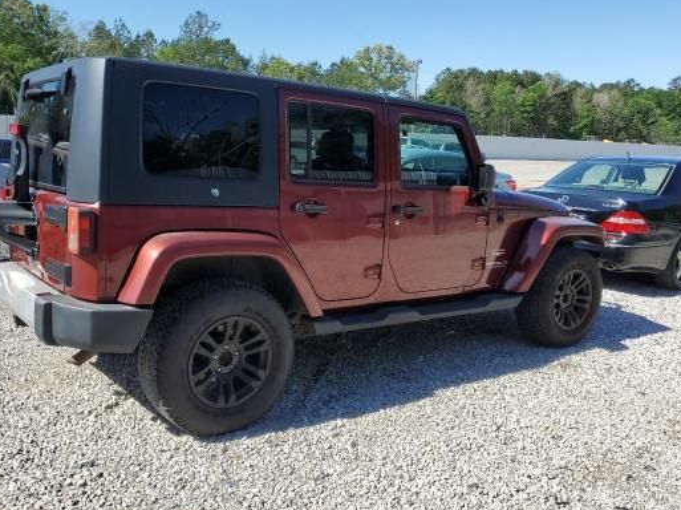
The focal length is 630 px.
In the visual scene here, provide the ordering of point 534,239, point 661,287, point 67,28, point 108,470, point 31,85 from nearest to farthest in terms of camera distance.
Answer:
point 108,470
point 31,85
point 534,239
point 661,287
point 67,28

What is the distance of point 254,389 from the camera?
142 inches

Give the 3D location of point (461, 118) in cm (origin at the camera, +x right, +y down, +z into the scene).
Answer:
(92, -104, 489)

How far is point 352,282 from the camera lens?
13.5ft

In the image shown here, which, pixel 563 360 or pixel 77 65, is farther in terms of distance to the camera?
pixel 563 360

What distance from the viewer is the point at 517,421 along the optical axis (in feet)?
12.8

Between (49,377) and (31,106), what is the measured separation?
5.84 feet

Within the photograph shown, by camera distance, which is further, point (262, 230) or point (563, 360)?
point (563, 360)

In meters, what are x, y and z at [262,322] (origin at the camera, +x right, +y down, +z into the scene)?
(-0.45, 0.38, 3.59)

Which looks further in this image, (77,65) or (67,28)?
(67,28)

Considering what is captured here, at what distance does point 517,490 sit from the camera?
10.3 ft

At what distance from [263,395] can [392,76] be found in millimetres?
77484

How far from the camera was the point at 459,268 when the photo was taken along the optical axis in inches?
187

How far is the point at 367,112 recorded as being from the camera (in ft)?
13.7

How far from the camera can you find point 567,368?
491 centimetres

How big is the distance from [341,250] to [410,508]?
1.64 m

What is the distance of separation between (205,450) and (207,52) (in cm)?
6333

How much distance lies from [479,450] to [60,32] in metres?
66.0

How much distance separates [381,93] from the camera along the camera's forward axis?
4457mm

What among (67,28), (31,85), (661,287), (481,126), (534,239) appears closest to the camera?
(31,85)

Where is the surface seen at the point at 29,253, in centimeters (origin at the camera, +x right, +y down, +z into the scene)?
(-185, -1, 373)

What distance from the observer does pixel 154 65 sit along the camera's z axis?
130 inches

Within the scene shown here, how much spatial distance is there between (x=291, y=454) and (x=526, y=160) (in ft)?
151
